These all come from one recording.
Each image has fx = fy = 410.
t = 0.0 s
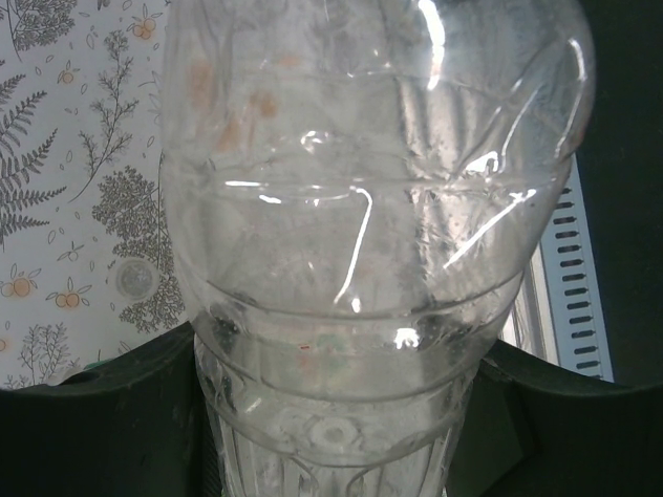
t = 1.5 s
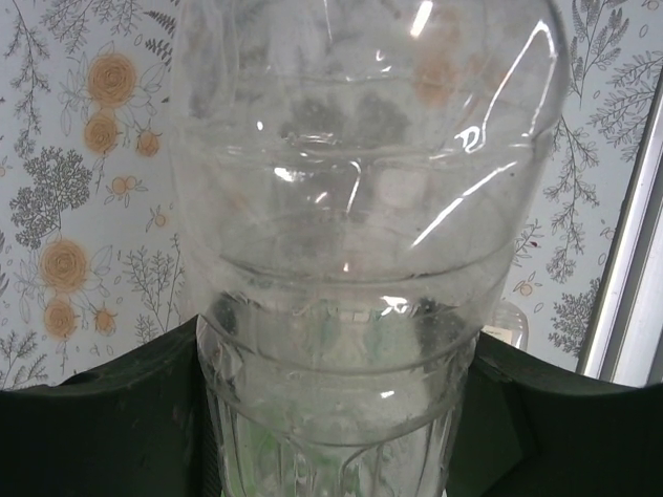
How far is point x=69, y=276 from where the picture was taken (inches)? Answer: about 12.4 inches
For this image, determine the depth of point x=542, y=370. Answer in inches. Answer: about 3.2 inches
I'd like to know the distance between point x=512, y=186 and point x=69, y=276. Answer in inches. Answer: about 13.1 inches
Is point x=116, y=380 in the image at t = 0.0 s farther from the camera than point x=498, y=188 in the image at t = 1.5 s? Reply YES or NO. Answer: NO
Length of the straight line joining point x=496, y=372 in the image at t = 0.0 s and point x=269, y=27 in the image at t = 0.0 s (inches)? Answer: about 11.3 inches
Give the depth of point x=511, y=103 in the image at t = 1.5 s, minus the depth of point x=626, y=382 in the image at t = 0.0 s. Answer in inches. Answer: -1.6 inches
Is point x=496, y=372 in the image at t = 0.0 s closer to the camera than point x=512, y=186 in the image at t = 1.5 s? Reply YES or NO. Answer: YES
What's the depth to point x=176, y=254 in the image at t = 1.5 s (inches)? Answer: about 11.9 inches
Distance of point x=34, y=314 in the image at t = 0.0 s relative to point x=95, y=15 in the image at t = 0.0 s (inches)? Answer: about 8.8 inches
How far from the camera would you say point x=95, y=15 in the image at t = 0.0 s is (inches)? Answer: about 11.9 inches
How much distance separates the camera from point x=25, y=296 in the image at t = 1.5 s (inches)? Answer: about 12.6 inches
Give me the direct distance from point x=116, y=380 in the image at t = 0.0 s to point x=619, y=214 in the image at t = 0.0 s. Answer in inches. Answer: about 14.4 inches
